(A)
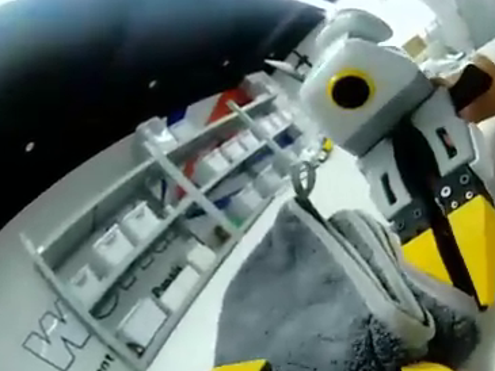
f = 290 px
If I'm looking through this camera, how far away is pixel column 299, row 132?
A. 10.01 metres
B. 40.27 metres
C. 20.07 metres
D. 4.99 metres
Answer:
D
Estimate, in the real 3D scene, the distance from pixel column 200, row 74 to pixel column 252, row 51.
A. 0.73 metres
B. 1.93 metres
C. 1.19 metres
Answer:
C
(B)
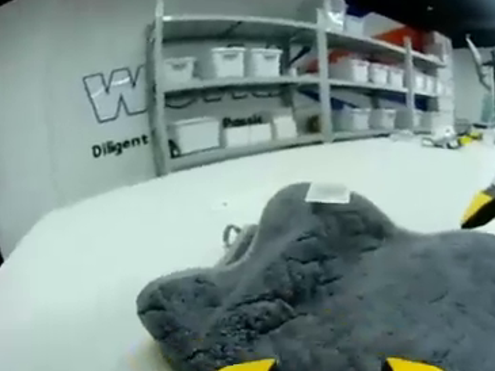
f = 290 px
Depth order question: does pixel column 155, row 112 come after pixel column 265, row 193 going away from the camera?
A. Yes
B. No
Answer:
A
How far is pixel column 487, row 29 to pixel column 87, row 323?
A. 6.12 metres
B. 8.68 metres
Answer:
A
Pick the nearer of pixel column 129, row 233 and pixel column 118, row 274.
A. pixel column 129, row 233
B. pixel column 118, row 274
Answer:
B
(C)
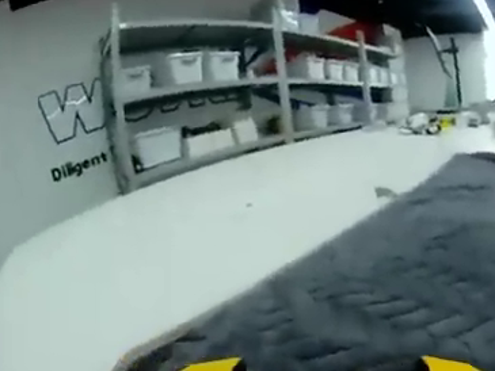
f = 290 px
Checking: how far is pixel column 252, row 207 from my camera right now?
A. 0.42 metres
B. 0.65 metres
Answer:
A
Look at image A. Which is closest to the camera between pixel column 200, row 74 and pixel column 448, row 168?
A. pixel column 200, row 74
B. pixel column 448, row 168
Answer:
B
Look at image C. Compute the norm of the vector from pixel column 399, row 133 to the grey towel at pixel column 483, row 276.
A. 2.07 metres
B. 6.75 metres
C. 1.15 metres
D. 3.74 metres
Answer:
C
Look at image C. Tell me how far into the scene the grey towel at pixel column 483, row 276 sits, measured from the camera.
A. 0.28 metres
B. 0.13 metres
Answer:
B
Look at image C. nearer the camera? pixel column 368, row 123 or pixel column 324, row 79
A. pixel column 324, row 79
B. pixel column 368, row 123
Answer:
A
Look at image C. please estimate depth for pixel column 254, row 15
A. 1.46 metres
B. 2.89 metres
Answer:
B
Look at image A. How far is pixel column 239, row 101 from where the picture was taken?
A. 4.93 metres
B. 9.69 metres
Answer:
A
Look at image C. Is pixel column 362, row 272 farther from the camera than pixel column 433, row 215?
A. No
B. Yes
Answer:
A
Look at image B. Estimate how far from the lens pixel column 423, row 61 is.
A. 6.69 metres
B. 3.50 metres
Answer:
B
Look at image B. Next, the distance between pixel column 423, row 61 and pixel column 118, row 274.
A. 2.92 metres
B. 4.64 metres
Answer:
B
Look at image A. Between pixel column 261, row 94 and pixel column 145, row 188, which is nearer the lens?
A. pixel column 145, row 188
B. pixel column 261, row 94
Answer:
A
